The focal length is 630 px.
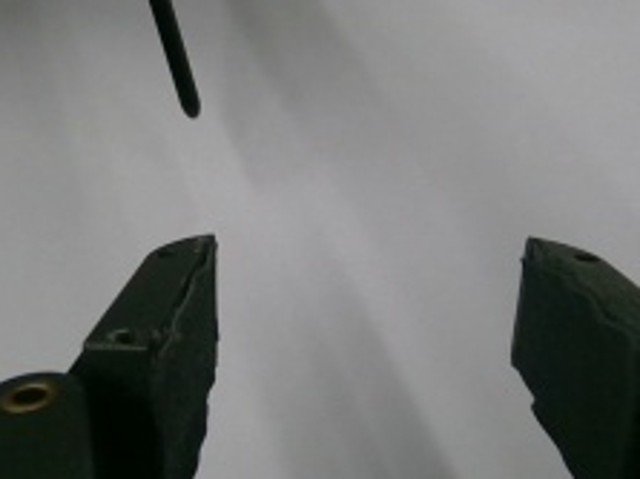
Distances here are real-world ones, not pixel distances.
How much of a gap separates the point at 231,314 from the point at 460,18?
0.481 ft

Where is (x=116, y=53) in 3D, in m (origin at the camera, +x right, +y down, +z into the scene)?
(-0.082, -0.075, 0.247)

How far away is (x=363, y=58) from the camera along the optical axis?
0.770 feet

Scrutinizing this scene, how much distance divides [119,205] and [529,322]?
15.2 centimetres

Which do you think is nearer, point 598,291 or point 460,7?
point 598,291

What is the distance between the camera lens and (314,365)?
0.174 m

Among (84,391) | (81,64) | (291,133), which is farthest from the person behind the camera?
(81,64)

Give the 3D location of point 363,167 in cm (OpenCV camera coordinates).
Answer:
(1.4, -2.4, 20.8)

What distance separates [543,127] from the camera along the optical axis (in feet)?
0.693

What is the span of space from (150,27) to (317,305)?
0.145 metres

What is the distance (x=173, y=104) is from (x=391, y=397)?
133 mm

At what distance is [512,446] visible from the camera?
159mm

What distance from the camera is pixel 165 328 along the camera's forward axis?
75mm

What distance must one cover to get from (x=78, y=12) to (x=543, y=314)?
0.796 feet

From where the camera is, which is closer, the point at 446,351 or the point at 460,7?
the point at 446,351

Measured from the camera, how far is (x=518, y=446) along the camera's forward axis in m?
0.159

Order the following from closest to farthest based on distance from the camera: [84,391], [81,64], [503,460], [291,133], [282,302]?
[84,391] → [503,460] → [282,302] → [291,133] → [81,64]

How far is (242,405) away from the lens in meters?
0.170

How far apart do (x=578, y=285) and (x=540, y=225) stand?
0.113 meters

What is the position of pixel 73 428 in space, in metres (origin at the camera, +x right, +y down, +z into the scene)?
(-0.024, 0.019, 0.061)

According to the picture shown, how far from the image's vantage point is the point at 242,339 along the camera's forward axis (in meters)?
0.180

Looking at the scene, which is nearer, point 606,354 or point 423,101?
point 606,354

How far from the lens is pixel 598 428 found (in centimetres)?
7.7
